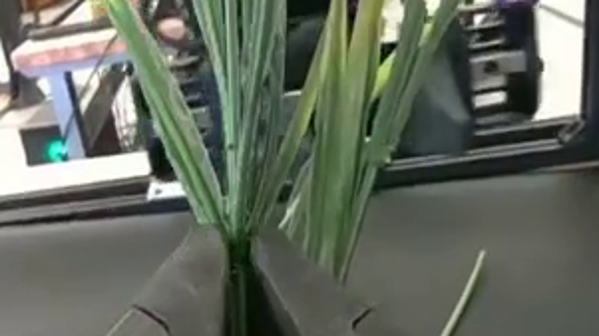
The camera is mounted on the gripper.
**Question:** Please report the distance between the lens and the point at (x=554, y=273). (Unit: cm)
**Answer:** 51.1cm.

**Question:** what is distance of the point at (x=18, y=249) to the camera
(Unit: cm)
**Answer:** 59.8cm.

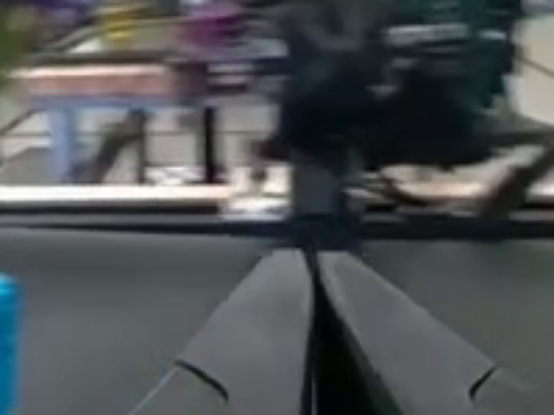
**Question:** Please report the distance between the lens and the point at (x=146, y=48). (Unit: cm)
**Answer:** 197.5cm.

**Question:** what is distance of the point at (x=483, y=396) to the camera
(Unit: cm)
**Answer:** 7.2cm.

